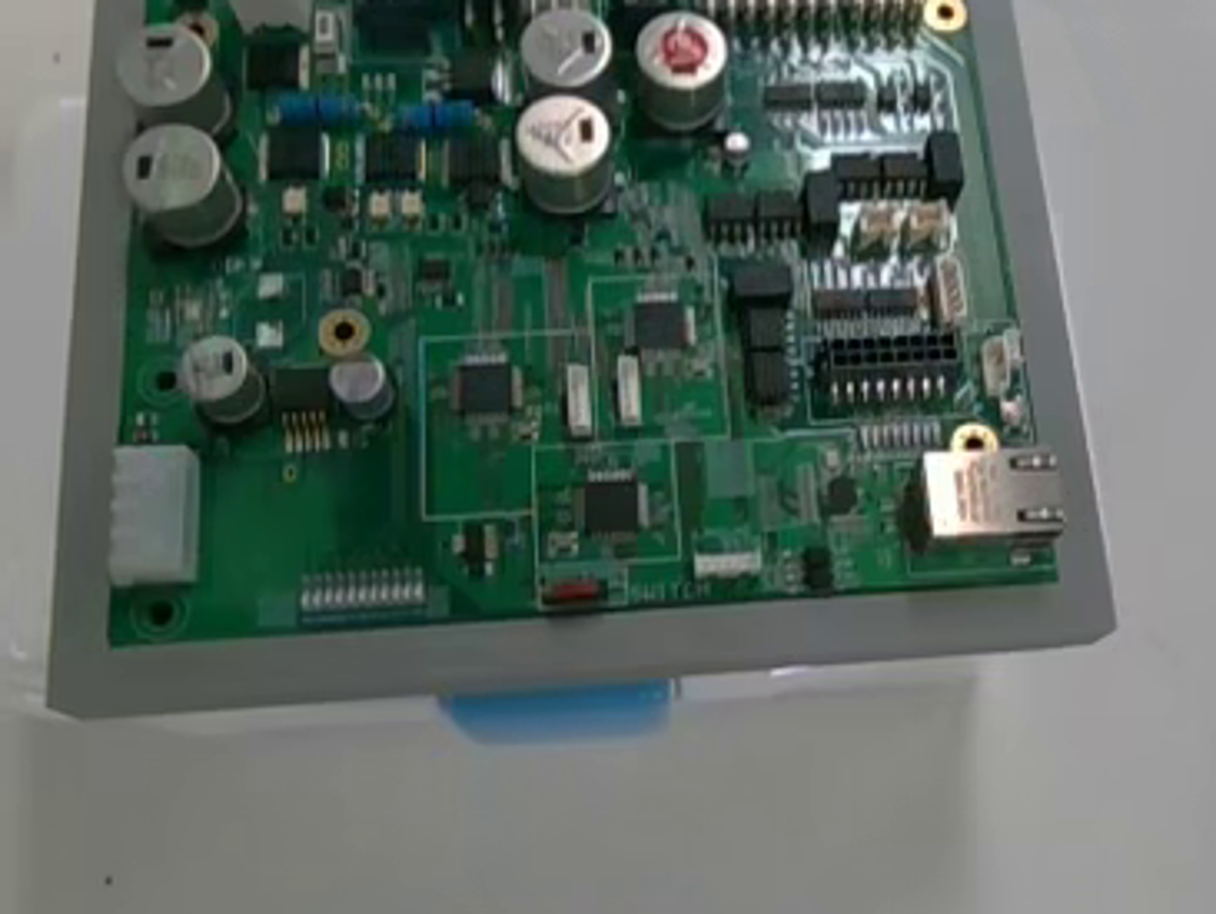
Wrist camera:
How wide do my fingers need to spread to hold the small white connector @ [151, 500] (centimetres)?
1.5
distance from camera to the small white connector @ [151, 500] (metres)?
0.233
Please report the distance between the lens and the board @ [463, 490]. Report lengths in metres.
0.244
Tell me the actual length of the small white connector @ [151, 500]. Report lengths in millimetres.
25
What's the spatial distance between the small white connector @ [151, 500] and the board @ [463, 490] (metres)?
0.055
